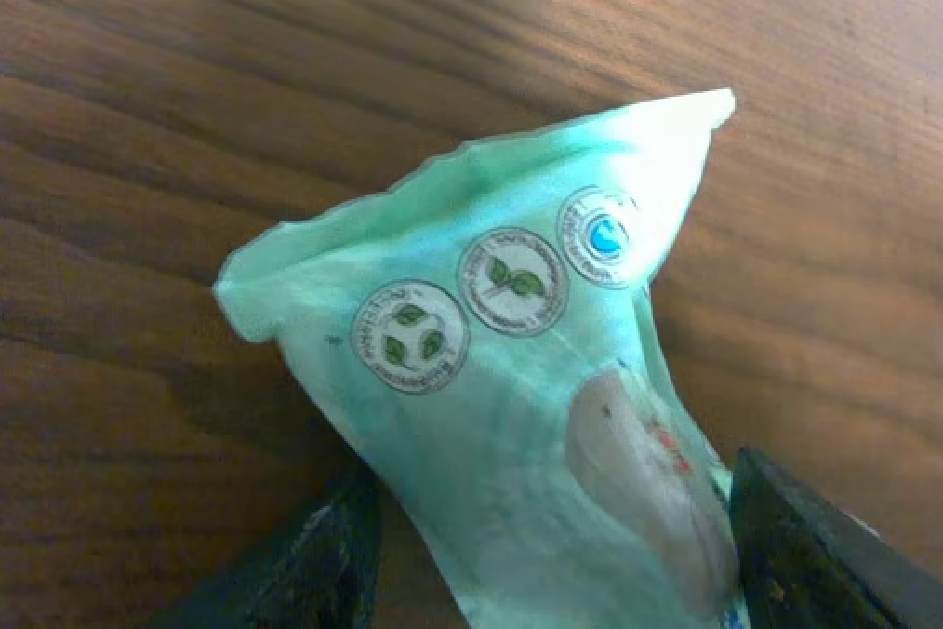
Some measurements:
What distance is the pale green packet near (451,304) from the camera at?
0.08m
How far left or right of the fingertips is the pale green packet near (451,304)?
left 0.01m
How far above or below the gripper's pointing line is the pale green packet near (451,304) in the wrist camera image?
up 0.04m
